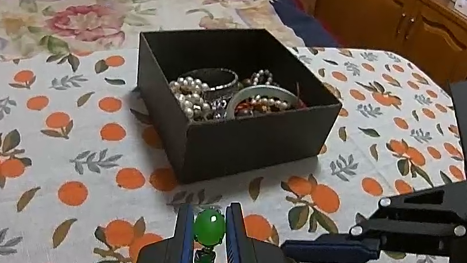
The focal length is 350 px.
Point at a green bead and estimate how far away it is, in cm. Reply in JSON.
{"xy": [209, 229], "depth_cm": 12.1}
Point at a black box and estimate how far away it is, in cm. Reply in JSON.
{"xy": [212, 148], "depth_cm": 23.2}
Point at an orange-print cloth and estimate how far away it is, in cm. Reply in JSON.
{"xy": [27, 177], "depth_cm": 22.6}
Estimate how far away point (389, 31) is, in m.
1.495
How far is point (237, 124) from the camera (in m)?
0.225
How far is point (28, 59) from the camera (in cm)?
33.6
